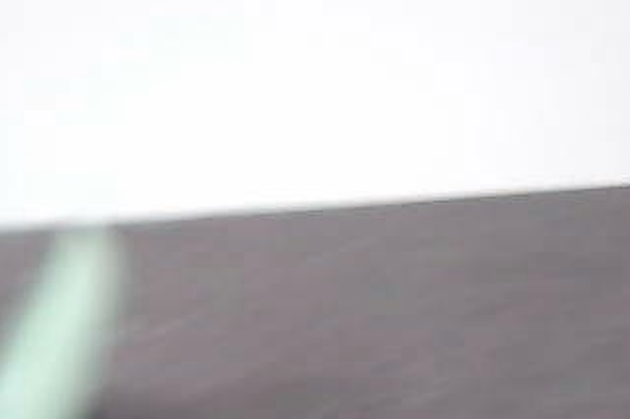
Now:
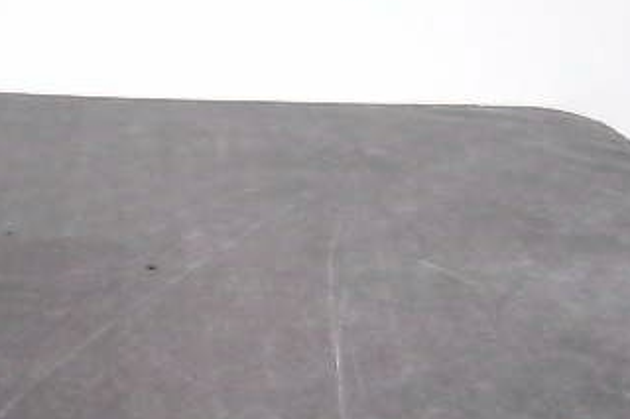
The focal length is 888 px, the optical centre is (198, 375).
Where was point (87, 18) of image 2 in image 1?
[311, 143]
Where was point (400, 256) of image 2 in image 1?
[610, 382]
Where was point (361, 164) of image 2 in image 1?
[572, 269]
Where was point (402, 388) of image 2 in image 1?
out of view
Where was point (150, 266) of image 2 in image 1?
[378, 403]
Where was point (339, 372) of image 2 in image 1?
out of view
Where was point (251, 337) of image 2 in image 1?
out of view
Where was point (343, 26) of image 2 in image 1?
[553, 125]
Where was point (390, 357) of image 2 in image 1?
out of view
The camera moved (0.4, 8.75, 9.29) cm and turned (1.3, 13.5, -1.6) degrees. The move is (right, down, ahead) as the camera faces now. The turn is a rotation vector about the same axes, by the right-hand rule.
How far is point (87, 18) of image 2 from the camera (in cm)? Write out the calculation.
In image 1: (311, 143)
Lens distortion: small
With the camera's turn undone = (311, 143) rotated by (-1.3, -13.5, 1.6) degrees = (107, 165)
Parallax in y = 165 - 18 = 147 px
Pixels from centre = 165 - 375 = -210 px
Depth = (focal length × move down - pixels from centre × move ahead) / parallax = (888 × 8.75 - (-210) × 9.29) / 147 = (7770 - (-1950.9)) / 147 = 9720.9 / 147 = 66.1 cm
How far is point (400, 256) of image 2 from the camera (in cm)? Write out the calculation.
In image 1: (610, 382)
Lens distortion: small
With the camera's turn undone = (610, 382) rotated by (-1.3, -13.5, 1.6) degrees = (376, 409)
Parallax in y = 409 - 256 = 153 px
Pixels from centre = 409 - 375 = 34 px
Depth = (focal length × move down - pixels from centre × move ahead) / parallax = (888 × 8.75 - 34 × 9.29) / 153 = (7770 - 315.86) / 153 = 7454.14 / 153 = 48.7 cm
